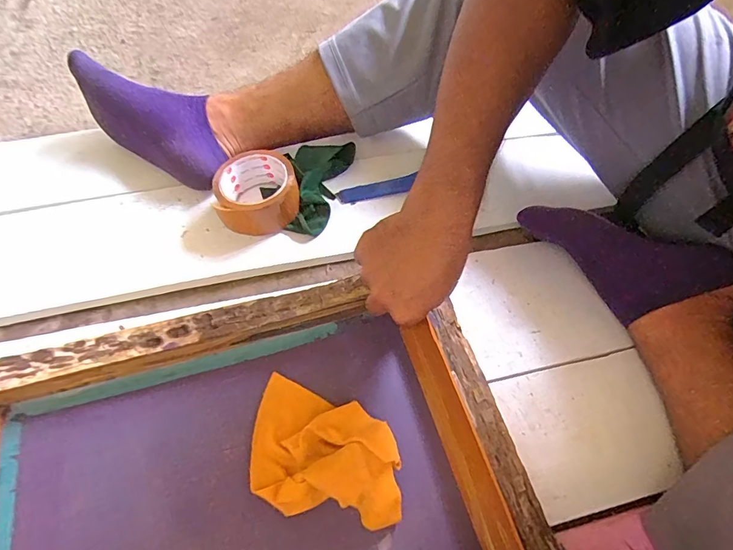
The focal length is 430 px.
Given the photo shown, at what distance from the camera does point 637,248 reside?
0.46 meters

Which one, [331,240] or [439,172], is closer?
[439,172]

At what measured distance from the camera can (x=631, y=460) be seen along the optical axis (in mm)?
403

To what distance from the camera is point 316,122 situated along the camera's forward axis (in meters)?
0.55

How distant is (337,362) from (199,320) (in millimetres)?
139

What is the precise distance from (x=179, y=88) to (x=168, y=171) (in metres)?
0.22

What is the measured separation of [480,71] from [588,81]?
0.584ft

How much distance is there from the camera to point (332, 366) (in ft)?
1.42

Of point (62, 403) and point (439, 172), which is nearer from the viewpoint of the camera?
point (439, 172)

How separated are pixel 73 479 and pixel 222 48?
0.66 m

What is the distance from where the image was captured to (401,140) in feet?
1.93

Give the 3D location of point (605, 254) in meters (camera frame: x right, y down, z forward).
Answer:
(0.271, -0.024, 0.474)

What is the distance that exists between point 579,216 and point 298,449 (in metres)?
0.39

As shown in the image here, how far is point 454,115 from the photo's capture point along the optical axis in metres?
0.35

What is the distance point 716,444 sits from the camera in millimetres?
353

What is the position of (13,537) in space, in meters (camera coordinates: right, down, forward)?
(-0.283, 0.210, 0.357)

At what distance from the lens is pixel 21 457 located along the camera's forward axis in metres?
0.38

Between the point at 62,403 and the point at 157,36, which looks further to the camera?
the point at 157,36

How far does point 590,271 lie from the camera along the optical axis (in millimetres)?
483

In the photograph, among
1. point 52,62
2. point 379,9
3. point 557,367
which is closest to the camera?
point 557,367

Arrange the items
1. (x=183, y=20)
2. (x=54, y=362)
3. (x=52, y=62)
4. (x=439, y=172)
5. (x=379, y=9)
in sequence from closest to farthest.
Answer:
(x=439, y=172), (x=54, y=362), (x=379, y=9), (x=52, y=62), (x=183, y=20)

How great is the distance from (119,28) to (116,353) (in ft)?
2.06

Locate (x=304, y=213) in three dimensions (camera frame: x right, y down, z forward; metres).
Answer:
(-0.074, -0.076, 0.527)
